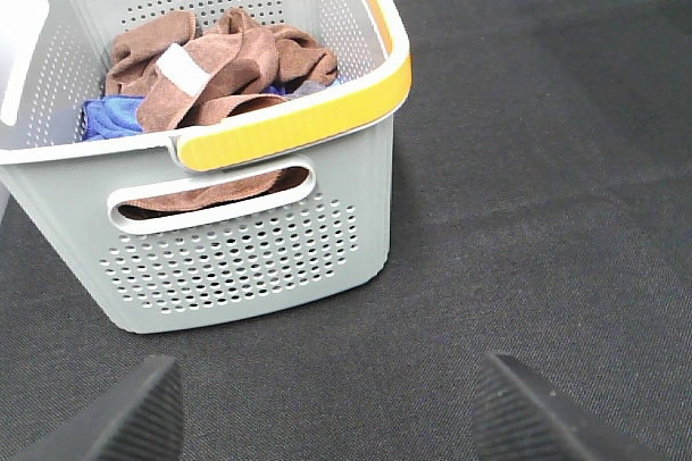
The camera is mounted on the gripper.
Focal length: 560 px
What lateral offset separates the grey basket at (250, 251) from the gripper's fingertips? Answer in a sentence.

The side-to-side move that centers the gripper on the grey basket at (250, 251) is 4.8 centimeters to the left.

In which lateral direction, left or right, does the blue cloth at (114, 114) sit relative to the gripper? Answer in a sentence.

With the gripper as reference, the blue cloth at (114, 114) sits to the left.

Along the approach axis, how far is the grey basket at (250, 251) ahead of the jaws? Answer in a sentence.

The remaining forward travel before the fingers are even with the grey basket at (250, 251) is 25.5 centimeters.

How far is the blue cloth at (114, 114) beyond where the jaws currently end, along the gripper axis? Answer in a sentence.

The fingertips would draw level with the blue cloth at (114, 114) after a forward move of 40.5 centimeters.

